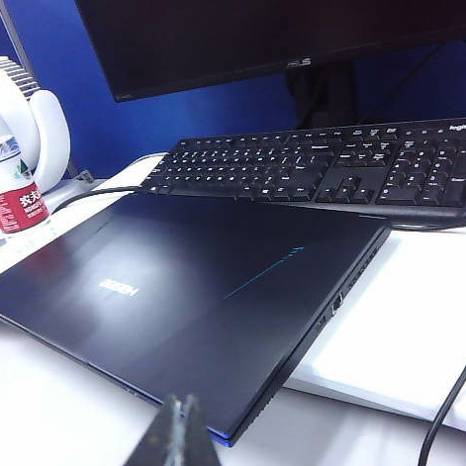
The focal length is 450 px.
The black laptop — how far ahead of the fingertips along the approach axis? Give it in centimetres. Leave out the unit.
22
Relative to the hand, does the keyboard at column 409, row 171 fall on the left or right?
right
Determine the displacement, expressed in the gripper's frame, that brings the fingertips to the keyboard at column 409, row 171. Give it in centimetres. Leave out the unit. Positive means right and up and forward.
(19, -11, 36)
